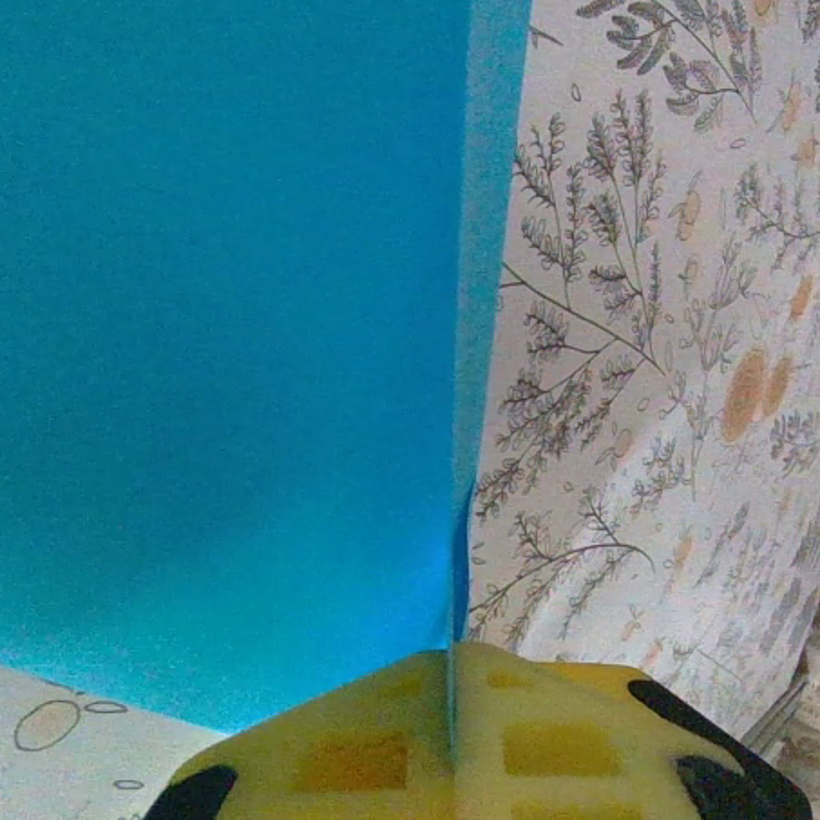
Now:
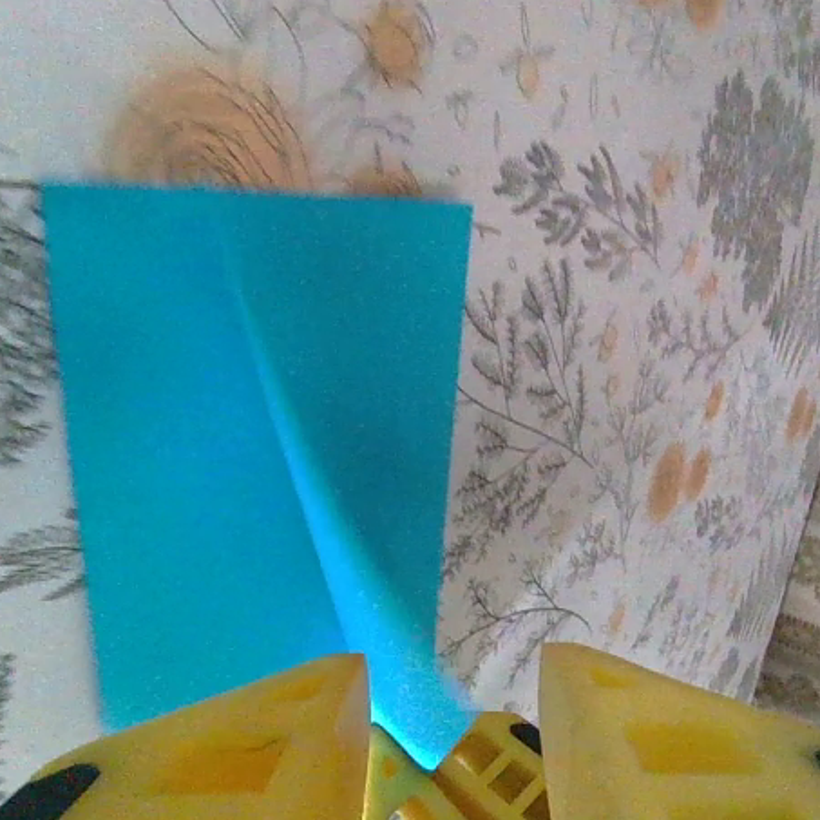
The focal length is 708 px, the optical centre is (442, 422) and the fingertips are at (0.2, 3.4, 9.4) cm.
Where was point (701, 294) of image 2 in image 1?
[798, 160]
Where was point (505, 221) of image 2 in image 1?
[569, 28]
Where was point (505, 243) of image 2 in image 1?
[568, 60]
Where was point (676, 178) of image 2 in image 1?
out of view
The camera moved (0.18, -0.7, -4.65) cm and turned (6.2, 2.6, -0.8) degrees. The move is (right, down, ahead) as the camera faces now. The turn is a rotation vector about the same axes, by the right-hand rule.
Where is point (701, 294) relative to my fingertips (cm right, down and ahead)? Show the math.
Same point in image 1: (798, 160)
Lens distortion: small
Without the rotation = (798, 160) rotated by (-6.2, -2.6, 0.8) degrees = (751, 253)
Shift in x = 751 − 701 = 50 px
Pixels from centre = 751 − 442 = 309 px
Depth = (focal length × move right − pixels from centre × move ahead) / shift = (708 × 0.18 − 309 × (-4.65)) / 50 = (127.44 − (-1436.85)) / 50 = 1564.29 / 50 = 31.3 cm
Right of the camera = (x − centre x) × depth / focal length = (701 − 442) × 31.3 / 708 = 11.5 cm
Down from the camera = (y − centre y) × depth / focal length = (294 − 422) × 31.3 / 708 = -5.7 cm
Offset = (right, down, depth) − fingertips = (11.5, -5.7, 31.3) − (0.2, 3.4, 9.4) = (11.3, -9.1, 21.9) cm
Between the fingers? no
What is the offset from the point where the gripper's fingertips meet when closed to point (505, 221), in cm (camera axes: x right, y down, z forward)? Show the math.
Same point in image 1: (569, 28)
Lens distortion: small
Without the rotation = (569, 28) rotated by (-6.2, -2.6, 0.8) degrees = (535, 127)
Shift in y = 127 − 221 = -94 px
Pixels from centre = 127 − 422 = -295 px
Depth = (focal length × move down − pixels from centre × move ahead) / shift = (708 × (-0.7) − (-295) × (-4.65)) / (-94) = (-495.6 − 1371.75) / (-94) = -1867.35 / (-94) = 19.9 cm
Right of the camera = (x − centre x) × depth / focal length = (505 − 442) × 19.9 / 708 = 1.8 cm
Down from the camera = (y − centre y) × depth / focal length = (221 − 422) × 19.9 / 708 = -5.6 cm
Offset = (right, down, depth) − fingertips = (1.8, -5.6, 19.9) − (0.2, 3.4, 9.4) = (1.6, -9.0, 10.5) cm
Between the fingers? no
